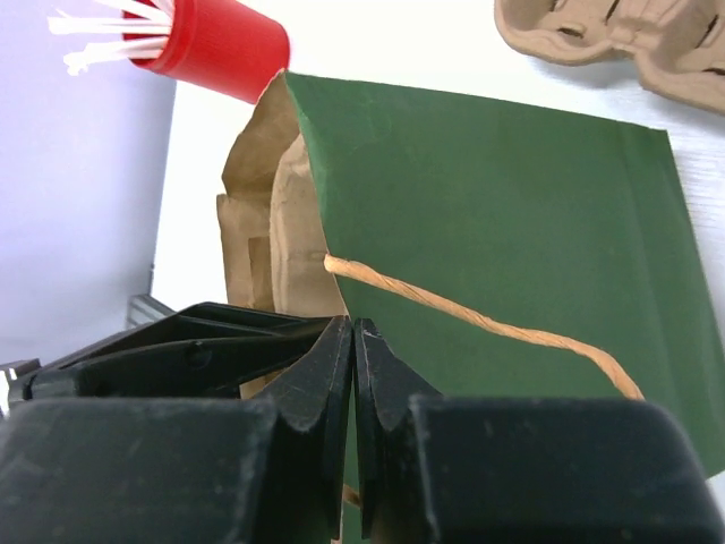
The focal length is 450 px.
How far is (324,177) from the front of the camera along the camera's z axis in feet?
0.504

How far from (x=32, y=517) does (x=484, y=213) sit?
7.07 inches

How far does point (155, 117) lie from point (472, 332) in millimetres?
733

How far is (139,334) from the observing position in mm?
147

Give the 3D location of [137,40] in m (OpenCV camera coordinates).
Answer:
(-0.235, -0.243, 0.466)

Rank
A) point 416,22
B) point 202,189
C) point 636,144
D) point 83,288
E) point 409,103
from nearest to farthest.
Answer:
point 409,103, point 636,144, point 416,22, point 202,189, point 83,288

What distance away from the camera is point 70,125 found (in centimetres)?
63.7

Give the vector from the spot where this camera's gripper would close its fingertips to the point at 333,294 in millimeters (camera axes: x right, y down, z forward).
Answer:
(-9, -9, 44)

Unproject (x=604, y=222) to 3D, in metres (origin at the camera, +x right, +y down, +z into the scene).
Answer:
(0.125, -0.025, 0.228)

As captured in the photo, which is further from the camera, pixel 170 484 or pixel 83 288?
pixel 83 288

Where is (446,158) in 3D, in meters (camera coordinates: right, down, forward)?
(0.036, -0.047, 0.185)

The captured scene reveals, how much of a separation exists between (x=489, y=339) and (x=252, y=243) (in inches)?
4.49

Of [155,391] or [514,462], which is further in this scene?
[155,391]

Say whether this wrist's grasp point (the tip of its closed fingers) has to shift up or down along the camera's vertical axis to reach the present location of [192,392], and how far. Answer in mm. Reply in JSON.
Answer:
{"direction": "down", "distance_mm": 20}

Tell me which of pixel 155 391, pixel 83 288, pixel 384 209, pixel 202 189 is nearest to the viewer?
pixel 155 391

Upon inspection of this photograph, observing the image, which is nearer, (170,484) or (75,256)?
(170,484)

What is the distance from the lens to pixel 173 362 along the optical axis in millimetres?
136

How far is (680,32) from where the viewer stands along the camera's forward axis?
28.7 cm

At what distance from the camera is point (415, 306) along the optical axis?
158 mm

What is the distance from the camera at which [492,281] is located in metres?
0.180

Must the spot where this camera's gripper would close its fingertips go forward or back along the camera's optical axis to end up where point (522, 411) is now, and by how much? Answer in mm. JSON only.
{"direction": "back", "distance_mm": 117}

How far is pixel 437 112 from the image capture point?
0.628 feet

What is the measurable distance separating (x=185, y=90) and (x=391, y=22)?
14.60 inches

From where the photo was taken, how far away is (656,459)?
0.030 metres

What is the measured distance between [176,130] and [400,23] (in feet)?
1.346

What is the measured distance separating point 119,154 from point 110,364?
2.281 ft

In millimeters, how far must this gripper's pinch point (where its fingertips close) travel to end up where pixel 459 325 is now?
43
